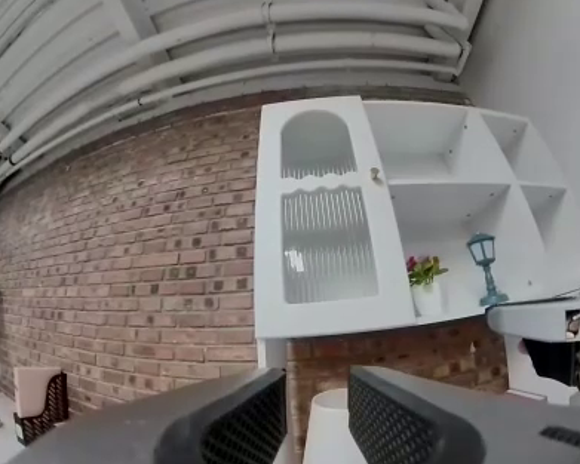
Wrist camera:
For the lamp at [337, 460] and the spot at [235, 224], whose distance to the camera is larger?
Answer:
the spot at [235, 224]
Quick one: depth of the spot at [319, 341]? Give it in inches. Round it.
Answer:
25 in
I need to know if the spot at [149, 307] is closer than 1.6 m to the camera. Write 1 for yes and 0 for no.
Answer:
1
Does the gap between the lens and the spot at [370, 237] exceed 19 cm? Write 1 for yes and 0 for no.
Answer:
1
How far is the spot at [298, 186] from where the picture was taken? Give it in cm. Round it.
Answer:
51 cm
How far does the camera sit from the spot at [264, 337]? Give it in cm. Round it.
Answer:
38 cm
